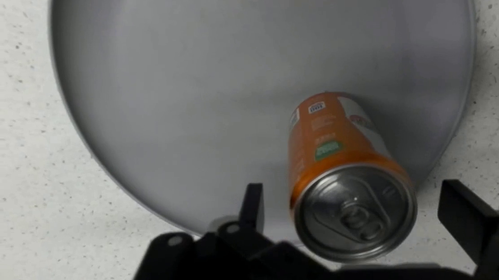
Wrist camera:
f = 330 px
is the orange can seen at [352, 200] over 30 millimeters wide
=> yes
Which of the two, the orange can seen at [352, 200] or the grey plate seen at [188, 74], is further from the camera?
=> I think the grey plate.
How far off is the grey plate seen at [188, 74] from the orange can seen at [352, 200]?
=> Around 0.145 meters, point to point.
